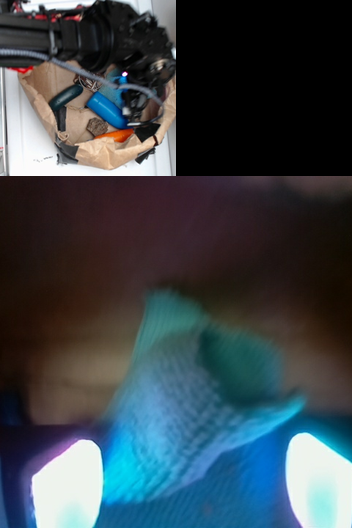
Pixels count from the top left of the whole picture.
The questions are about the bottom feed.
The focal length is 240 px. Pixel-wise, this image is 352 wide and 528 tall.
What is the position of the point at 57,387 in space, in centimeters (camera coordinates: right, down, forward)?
(-5.4, 1.6, 10.9)

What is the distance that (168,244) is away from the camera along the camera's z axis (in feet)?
0.34

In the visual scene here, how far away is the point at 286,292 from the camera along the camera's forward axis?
100mm

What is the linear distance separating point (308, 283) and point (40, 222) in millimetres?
122

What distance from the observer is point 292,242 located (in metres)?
0.10

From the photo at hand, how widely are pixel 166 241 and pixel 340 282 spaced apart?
0.08m

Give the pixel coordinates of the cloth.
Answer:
[186, 411]

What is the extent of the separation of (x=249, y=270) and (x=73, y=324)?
8.2cm

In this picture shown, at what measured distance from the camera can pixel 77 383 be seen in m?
0.11

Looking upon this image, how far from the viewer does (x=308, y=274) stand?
0.10 metres

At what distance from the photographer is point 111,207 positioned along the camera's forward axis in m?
0.10

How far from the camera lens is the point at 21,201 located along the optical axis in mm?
106

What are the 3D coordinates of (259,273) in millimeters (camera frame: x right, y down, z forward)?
(35, -33, 101)

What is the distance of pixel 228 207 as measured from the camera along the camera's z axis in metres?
0.10
